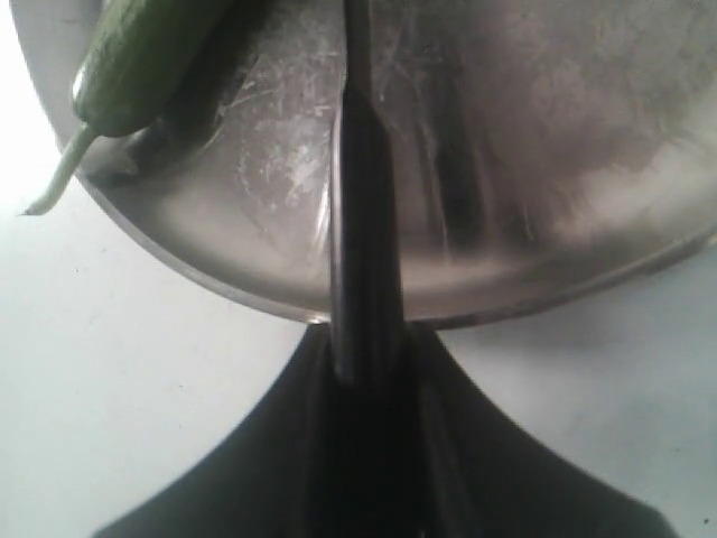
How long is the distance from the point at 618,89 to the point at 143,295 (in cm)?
15.2

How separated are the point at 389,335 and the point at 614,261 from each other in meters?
0.054

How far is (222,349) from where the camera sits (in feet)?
0.561

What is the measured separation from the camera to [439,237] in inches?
5.36

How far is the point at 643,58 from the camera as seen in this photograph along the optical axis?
0.121 m

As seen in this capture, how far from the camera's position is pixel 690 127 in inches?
4.55

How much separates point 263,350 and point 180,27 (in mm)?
94

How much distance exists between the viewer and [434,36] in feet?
0.463

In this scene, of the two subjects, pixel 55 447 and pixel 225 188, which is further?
pixel 55 447

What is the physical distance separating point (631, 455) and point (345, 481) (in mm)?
69

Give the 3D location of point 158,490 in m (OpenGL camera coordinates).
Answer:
(-0.064, -0.079, -0.178)

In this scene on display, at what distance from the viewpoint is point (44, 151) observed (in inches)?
8.22

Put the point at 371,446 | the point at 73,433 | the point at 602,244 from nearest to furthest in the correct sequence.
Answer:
the point at 371,446, the point at 602,244, the point at 73,433

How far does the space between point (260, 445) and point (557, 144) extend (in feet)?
0.302

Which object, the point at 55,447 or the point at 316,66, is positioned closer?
the point at 316,66

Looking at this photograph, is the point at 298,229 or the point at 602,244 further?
the point at 298,229

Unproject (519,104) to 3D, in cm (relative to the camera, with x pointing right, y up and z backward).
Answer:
(3.8, 3.3, -13.2)

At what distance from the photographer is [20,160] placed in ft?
0.702

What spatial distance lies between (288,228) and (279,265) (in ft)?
0.034

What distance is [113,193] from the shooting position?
17.2 centimetres

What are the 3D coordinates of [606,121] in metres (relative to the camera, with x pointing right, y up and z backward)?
(0.055, 0.027, -0.123)

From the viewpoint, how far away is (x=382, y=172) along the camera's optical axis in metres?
0.112

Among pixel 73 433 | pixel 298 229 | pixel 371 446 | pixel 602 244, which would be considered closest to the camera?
pixel 371 446
